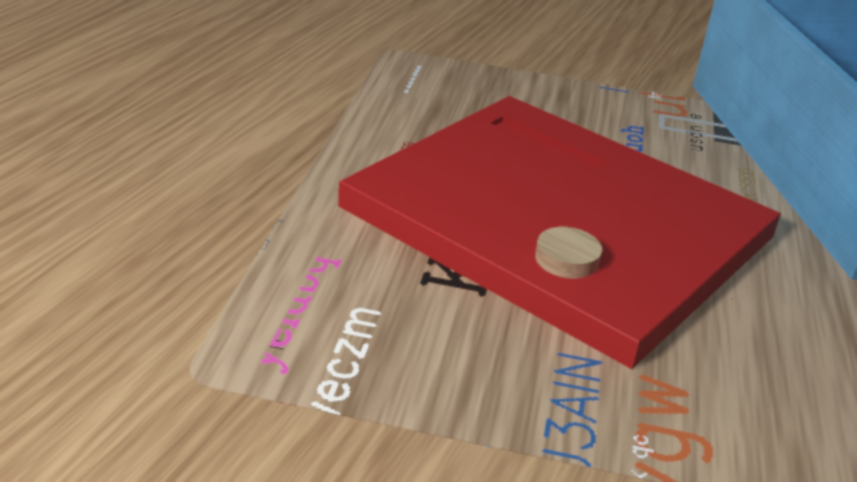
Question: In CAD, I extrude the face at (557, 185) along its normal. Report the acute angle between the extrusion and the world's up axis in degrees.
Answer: 0

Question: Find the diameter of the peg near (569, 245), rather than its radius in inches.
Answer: 1.1

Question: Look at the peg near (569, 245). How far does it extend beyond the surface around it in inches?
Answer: 0.3

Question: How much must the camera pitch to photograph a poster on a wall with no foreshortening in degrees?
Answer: 34

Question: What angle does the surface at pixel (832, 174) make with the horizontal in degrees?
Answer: 90

